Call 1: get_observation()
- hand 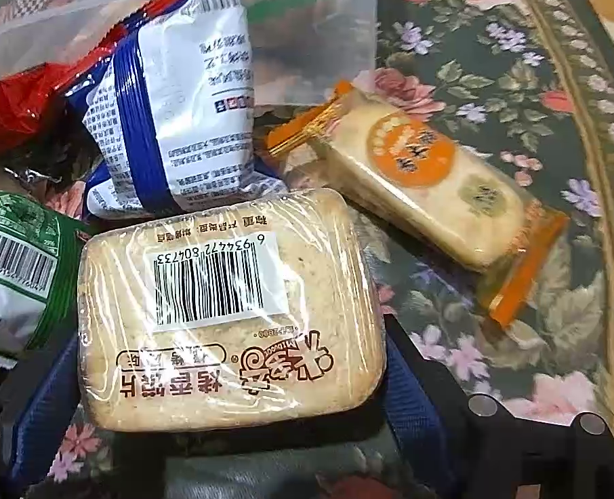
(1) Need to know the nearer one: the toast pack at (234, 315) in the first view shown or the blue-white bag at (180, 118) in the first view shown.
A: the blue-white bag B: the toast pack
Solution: B
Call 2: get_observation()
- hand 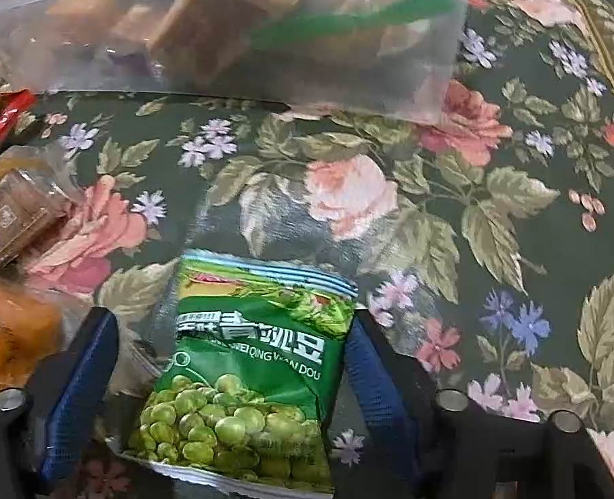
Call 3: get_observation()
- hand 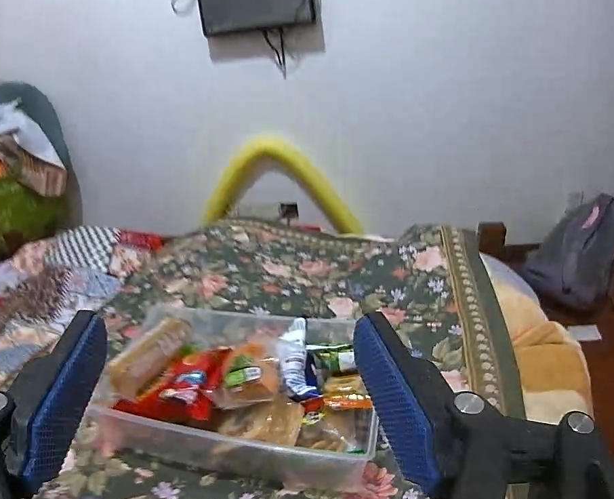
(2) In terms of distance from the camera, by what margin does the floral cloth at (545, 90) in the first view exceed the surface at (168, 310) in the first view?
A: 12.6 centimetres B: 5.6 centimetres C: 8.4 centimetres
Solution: C
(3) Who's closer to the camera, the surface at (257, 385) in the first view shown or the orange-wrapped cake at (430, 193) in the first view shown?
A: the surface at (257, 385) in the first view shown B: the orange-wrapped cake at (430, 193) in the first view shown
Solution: A
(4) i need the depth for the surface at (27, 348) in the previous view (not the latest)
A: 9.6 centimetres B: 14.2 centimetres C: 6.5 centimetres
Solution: A
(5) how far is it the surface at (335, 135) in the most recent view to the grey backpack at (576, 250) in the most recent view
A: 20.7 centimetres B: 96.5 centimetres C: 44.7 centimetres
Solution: B
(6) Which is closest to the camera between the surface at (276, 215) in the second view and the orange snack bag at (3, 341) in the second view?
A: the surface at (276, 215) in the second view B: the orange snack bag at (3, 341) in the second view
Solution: B
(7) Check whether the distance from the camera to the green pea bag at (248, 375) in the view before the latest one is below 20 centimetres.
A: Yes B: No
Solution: A
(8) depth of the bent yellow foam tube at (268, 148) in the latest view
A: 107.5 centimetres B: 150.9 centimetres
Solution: B
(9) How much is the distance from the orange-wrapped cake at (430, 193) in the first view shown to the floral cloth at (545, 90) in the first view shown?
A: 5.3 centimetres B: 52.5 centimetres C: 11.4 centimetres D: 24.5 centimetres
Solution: C
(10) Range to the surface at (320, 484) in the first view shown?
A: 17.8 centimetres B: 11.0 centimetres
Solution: B
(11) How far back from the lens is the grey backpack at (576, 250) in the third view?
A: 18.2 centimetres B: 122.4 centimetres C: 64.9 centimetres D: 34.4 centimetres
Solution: B
